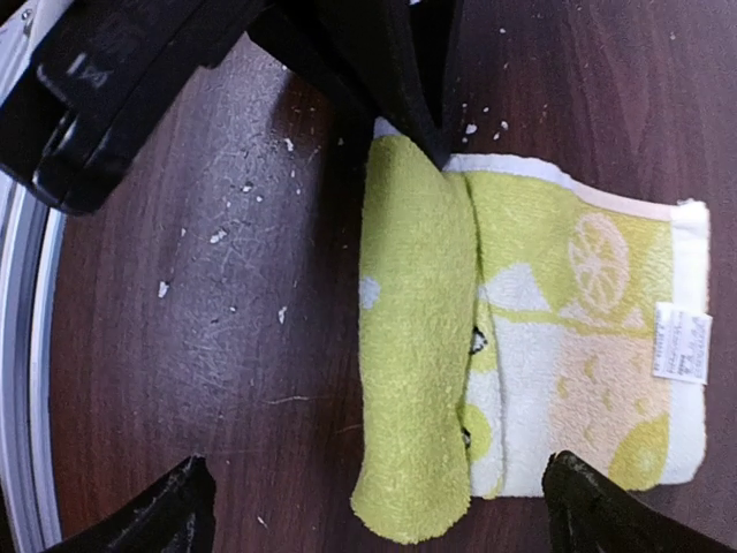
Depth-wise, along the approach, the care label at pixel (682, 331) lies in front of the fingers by 2.0 in.
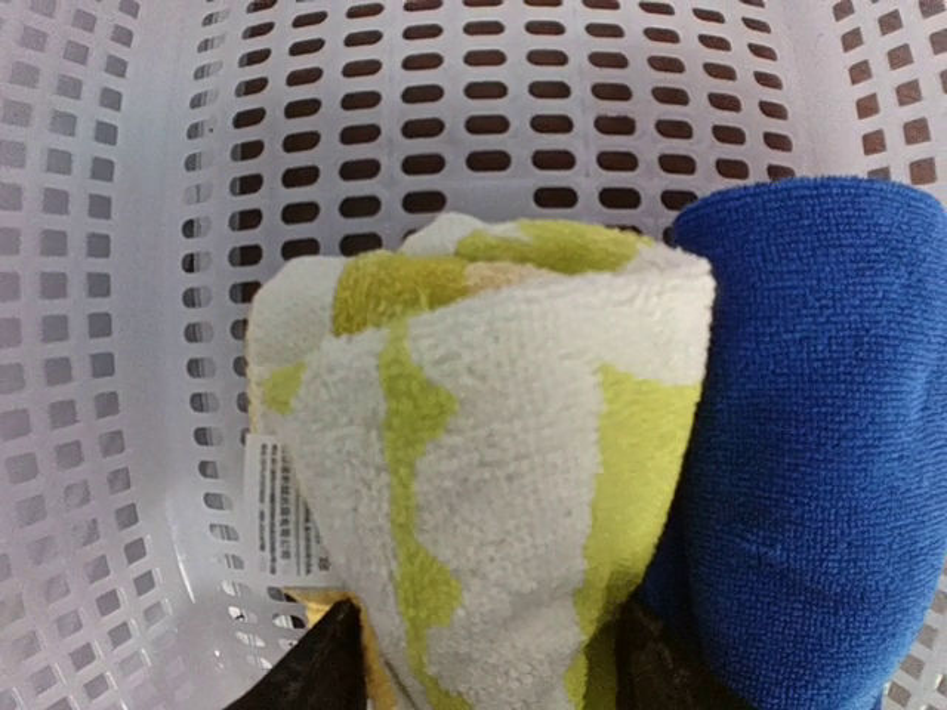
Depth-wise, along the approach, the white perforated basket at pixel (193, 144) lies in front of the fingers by 2.5 in.
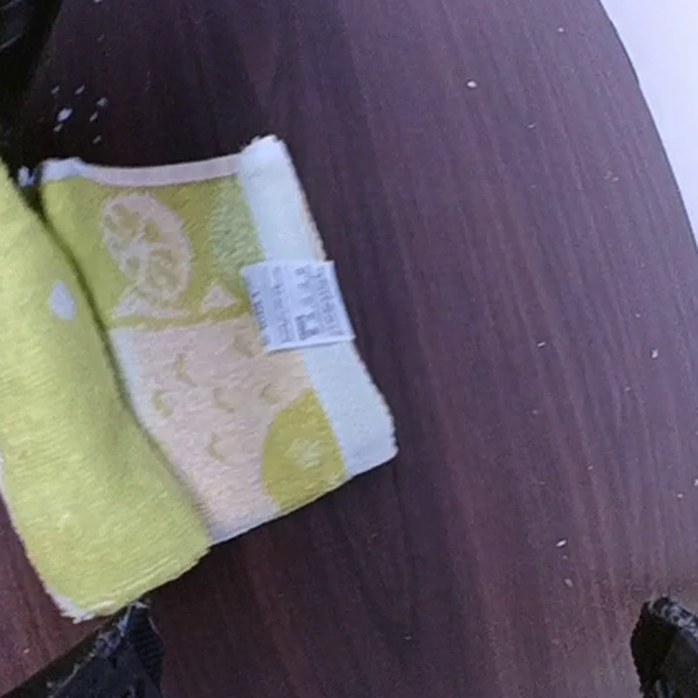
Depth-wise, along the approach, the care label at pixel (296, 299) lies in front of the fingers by 4.5 in.
